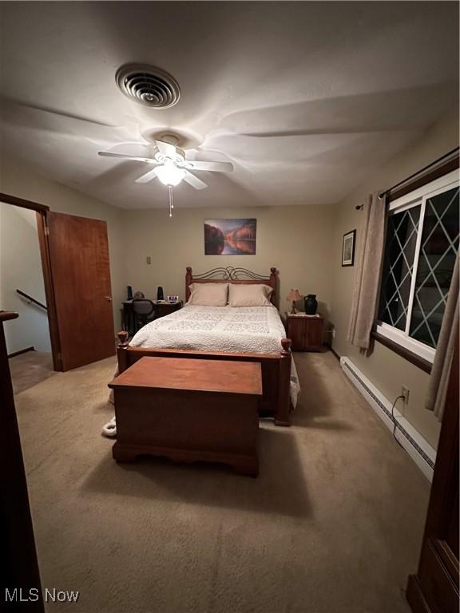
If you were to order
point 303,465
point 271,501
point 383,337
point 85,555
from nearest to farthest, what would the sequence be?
point 85,555 < point 271,501 < point 303,465 < point 383,337

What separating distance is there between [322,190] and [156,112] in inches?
95.4

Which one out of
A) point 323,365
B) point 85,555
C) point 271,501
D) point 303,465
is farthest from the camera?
point 323,365

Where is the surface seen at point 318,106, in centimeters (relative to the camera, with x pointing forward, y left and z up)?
(149, -55, 124)

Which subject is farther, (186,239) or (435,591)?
(186,239)

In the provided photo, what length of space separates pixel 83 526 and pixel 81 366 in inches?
92.9

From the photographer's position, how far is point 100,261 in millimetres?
3490

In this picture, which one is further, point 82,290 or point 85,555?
point 82,290

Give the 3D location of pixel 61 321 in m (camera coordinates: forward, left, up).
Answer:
(3.01, 2.12, -0.19)

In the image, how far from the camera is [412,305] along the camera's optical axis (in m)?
2.01

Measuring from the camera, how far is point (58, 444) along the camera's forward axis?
6.03ft

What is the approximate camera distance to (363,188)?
113 inches

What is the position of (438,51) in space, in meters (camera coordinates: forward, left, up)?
(1.11, -0.96, 1.18)

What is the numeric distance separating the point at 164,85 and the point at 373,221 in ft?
6.84

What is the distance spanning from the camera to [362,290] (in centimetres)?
249

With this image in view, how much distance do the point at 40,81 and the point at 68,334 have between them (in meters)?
2.62

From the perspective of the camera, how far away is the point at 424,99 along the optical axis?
1.42 meters

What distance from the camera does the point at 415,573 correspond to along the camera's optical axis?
3.48 ft

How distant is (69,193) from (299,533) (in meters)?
4.08

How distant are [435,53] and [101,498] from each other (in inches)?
114

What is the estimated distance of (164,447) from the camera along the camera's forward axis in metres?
1.63

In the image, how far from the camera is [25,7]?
94 centimetres

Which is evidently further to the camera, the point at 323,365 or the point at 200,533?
the point at 323,365
